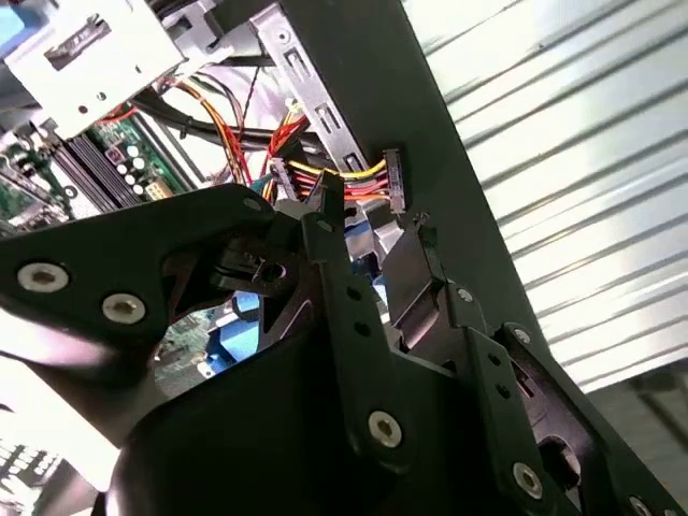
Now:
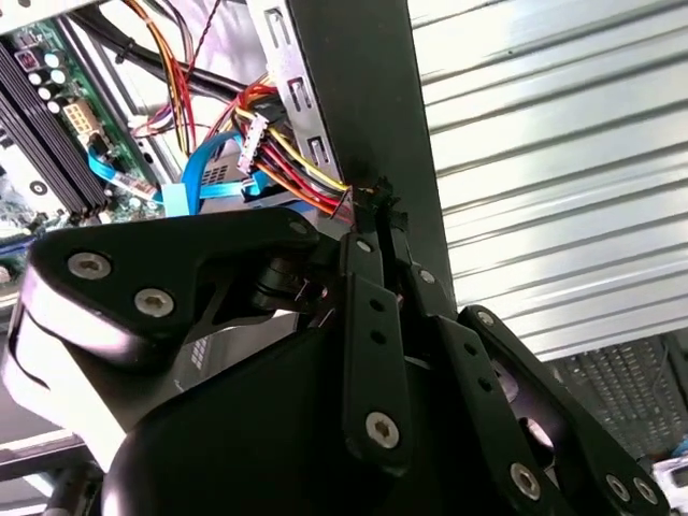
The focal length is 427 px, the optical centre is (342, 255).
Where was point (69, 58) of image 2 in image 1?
[145, 146]
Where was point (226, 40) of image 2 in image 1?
[269, 101]
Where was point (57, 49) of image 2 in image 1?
[136, 141]
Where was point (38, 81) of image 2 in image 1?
[124, 170]
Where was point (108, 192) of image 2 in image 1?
hidden
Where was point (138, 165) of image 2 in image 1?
hidden
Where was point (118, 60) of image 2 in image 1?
[182, 136]
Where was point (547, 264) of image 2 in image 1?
[637, 253]
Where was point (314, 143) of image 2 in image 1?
[350, 160]
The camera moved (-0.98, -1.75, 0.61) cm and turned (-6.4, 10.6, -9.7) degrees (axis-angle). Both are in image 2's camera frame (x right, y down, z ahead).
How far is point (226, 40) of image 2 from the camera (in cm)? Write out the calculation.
In image 1: (269, 101)
Lens distortion: small
With the camera's turn undone = (269, 101) rotated by (6.4, -10.6, 9.7) degrees = (213, 18)
Shift in y = 18 − 40 = -22 px
Pixels from centre = 18 − 255 = -237 px
Depth = (focal length × move down − pixels from centre × move ahead) ÷ shift = (427 × (-1.75) − (-237) × 0.61) ÷ (-22) = (-747.25 − (-144.57)) ÷ (-22) = -602.68 ÷ (-22) = 27.4 cm
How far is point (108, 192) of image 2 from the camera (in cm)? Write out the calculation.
In image 1: hidden, so can't triangulate
Estimated depth ≈ 31.5 cm
